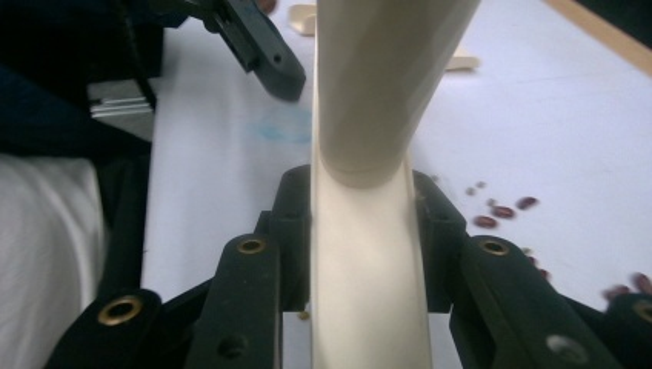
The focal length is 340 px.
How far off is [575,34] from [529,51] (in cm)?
9.1

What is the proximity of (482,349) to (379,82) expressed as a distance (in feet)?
0.186

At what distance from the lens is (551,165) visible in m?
0.264

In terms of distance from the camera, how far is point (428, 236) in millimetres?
81

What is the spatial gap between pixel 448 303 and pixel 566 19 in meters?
0.516

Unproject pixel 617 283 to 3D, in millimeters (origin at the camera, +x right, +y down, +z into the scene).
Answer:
(179, 61, 203)

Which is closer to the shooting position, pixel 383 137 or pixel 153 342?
pixel 153 342

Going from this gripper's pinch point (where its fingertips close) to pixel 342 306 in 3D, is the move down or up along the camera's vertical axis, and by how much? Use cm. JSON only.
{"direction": "down", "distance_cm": 2.1}

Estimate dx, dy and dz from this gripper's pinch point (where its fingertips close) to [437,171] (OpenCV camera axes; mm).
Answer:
(75, -16, 139)

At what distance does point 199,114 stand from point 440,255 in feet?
0.811

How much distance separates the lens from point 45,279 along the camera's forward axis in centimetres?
18.2

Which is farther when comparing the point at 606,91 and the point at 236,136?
the point at 606,91

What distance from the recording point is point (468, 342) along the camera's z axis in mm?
69

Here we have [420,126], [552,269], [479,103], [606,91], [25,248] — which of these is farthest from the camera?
[606,91]

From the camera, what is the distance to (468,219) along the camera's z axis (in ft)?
0.741

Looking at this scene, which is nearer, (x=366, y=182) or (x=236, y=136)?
(x=366, y=182)

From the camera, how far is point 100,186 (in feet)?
0.888

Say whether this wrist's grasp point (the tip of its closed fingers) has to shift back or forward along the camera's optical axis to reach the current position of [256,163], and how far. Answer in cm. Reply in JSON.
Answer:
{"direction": "forward", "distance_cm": 13.3}

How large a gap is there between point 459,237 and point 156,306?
65mm

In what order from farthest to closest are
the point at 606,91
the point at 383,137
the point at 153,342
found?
the point at 606,91
the point at 383,137
the point at 153,342

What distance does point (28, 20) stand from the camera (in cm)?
28.0

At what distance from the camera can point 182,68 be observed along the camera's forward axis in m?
0.315

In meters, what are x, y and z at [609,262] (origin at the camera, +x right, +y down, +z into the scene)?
(0.182, 0.050, 0.212)

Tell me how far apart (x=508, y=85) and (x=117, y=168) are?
373mm

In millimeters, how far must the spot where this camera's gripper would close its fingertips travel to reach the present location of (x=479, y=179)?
174

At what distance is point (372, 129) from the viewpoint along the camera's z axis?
0.081m

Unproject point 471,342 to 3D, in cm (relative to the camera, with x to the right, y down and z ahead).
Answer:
(3.0, 3.2, 6.8)
